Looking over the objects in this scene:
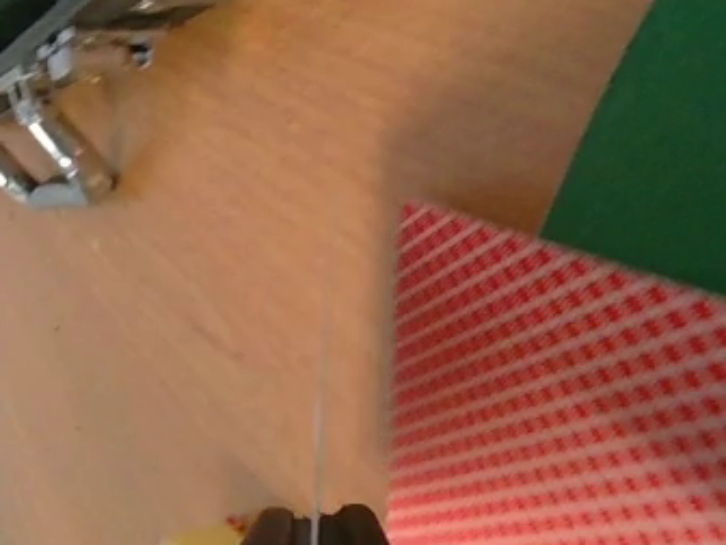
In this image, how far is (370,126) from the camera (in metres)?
0.140

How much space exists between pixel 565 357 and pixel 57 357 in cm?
29.0

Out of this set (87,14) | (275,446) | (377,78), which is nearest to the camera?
(377,78)

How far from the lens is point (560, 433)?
11.1cm

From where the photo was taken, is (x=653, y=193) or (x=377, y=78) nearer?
(x=653, y=193)

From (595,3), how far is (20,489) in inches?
17.93

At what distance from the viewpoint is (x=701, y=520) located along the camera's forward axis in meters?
0.095

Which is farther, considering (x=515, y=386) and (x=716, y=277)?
(x=515, y=386)

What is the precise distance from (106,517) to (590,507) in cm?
25.4

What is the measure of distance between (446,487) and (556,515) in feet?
0.078

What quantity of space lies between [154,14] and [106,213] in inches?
4.25

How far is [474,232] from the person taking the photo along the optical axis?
11.8cm

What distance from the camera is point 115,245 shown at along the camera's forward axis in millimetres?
263

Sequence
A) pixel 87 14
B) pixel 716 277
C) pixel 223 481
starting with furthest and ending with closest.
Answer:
pixel 223 481 > pixel 87 14 > pixel 716 277

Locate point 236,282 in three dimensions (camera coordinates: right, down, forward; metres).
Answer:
(-0.029, 0.002, 0.193)

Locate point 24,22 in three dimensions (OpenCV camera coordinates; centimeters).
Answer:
(-7.6, -5.6, 18.4)

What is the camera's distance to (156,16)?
17.6 cm

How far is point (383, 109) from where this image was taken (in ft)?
0.448

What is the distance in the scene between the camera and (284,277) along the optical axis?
0.174 m

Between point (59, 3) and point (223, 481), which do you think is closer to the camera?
point (59, 3)

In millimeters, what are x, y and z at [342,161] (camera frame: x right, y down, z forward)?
(-4, -20, 149)

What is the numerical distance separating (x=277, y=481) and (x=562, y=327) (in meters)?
0.101

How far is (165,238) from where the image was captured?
0.226 meters
